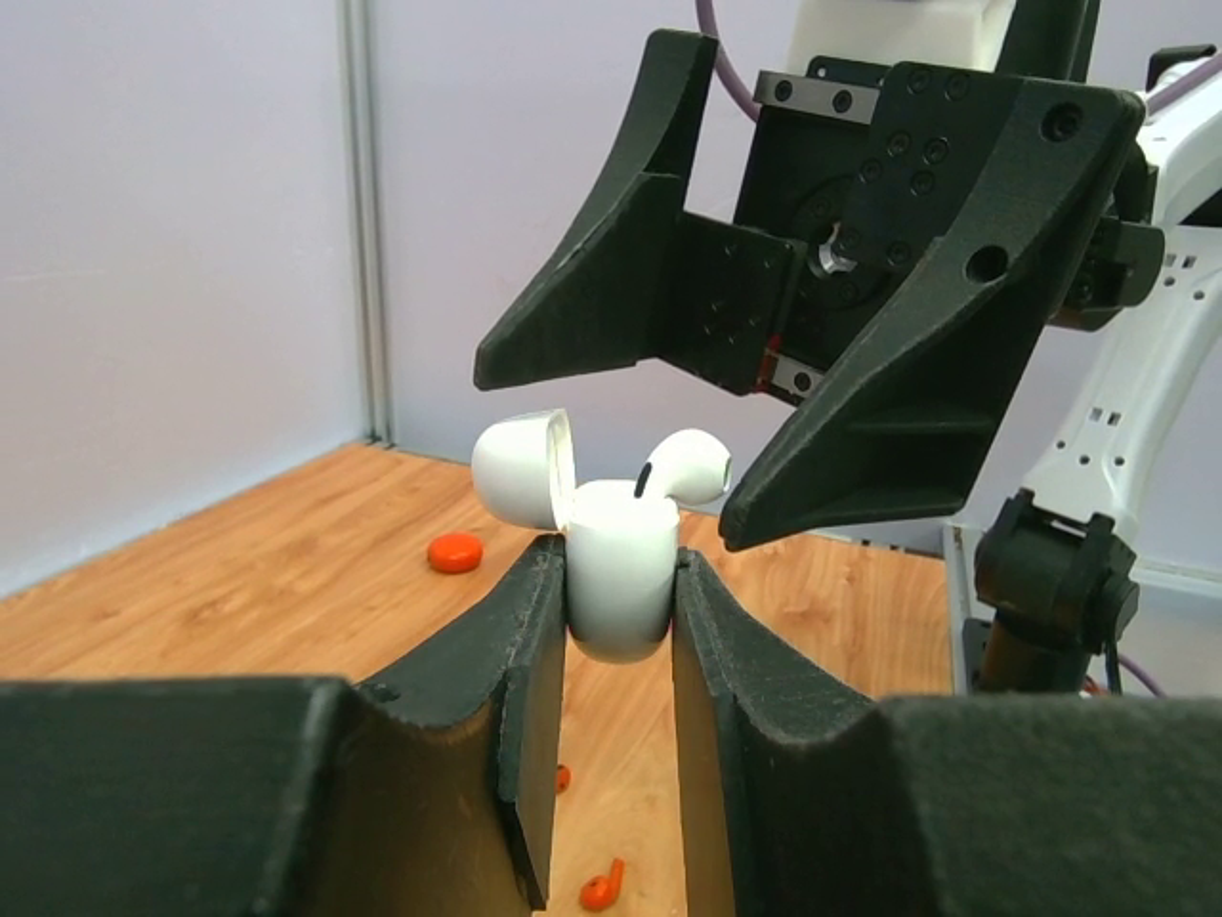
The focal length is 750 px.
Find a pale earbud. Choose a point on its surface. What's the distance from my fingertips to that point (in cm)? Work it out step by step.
Where the fingertips would meet: pixel (619, 558), depth: about 14.9 cm
Pale earbud: pixel (684, 469), depth: about 14.4 cm
Forward = object depth - fingertip depth = 14.4 - 14.9 = -0.5 cm
Right of the fingertips: about 1.3 cm
Down from the fingertips: about -1.8 cm
Straight-line distance = sqrt(forward^2 + right^2 + down^2) = sqrt((-0.5)^2 + 1.3^2 + (-1.8)^2) = 2.3 cm
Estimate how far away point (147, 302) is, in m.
0.686
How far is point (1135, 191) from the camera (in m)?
0.295
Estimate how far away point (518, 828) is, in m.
0.086
